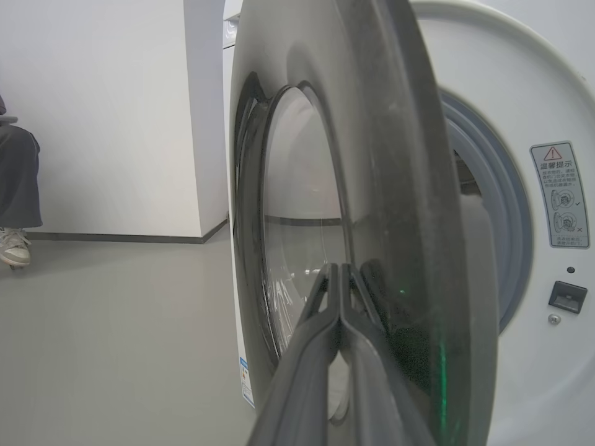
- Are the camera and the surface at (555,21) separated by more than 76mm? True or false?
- true
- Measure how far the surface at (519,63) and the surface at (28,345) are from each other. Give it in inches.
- 44.5in
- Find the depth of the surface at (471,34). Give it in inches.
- 8.4in
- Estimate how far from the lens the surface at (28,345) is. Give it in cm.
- 82.5cm
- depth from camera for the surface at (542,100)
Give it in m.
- 0.189m
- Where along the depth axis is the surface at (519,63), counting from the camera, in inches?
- 7.6in
